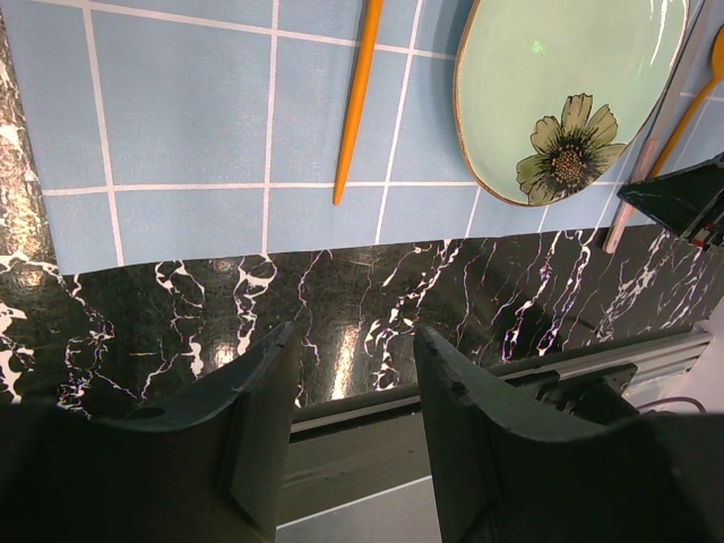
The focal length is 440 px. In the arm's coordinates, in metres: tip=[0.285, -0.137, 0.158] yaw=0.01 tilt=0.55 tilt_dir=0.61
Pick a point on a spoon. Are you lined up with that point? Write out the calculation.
Spoon: at (677, 136)
Going straight down, the gripper lands at: (248, 188)
Gap right in the image ~ 0.397 m
Gap up in the image ~ -0.009 m (measured parallel to the ground, though from here the point appears above the landing spot)
Image right, in the arm's axes = (cos(yaw), sin(yaw)) = (cos(0.01), sin(0.01)) = (1.000, 0.010)
Image up, in the arm's axes = (-sin(yaw), cos(yaw)) = (-0.010, 1.000)
Move = gap right * image right + gap up * image up = 0.397 * (1.000, 0.010) + (-0.009) * (-0.010, 1.000) = (0.397, -0.005) m
Goal = tip + move = (0.285, -0.137) + (0.397, -0.005) = (0.682, -0.142) m
Distance to move = sqrt(0.397**2 + (-0.005)**2) = 0.397 m
Lined up (within 0.02 m)? 0.397 >= 0.02, so no
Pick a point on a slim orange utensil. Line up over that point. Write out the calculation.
Slim orange utensil: at (355, 106)
Going straight down, the gripper lands at: (248, 188)
Gap right in the image ~ 0.066 m
Gap up in the image ~ 0.042 m
Image right, in the arm's axes = (cos(yaw), sin(yaw)) = (cos(0.01), sin(0.01)) = (1.000, 0.010)
Image up, in the arm's axes = (-sin(yaw), cos(yaw)) = (-0.010, 1.000)
Move = gap right * image right + gap up * image up = 0.066 * (1.000, 0.010) + 0.042 * (-0.010, 1.000) = (0.066, 0.043) m
Goal = tip + move = (0.285, -0.137) + (0.066, 0.043) = (0.351, -0.094) m
Distance to move = sqrt(0.066**2 + 0.043**2) = 0.079 m
Lined up before moving (within 0.02 m)? 0.079 >= 0.02, so no
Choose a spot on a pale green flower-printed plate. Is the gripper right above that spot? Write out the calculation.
Pale green flower-printed plate: at (561, 79)
Going straight down, the gripper lands at: (248, 188)
Gap right in the image ~ 0.225 m
Gap up in the image ~ 0.049 m
Image right, in the arm's axes = (cos(yaw), sin(yaw)) = (cos(0.01), sin(0.01)) = (1.000, 0.010)
Image up, in the arm's axes = (-sin(yaw), cos(yaw)) = (-0.010, 1.000)
Move = gap right * image right + gap up * image up = 0.225 * (1.000, 0.010) + 0.049 * (-0.010, 1.000) = (0.225, 0.051) m
Goal = tip + move = (0.285, -0.137) + (0.225, 0.051) = (0.510, -0.086) m
Distance to move = sqrt(0.225**2 + 0.051**2) = 0.231 m
Lined up (within 0.02 m)? 0.231 >= 0.02, so no
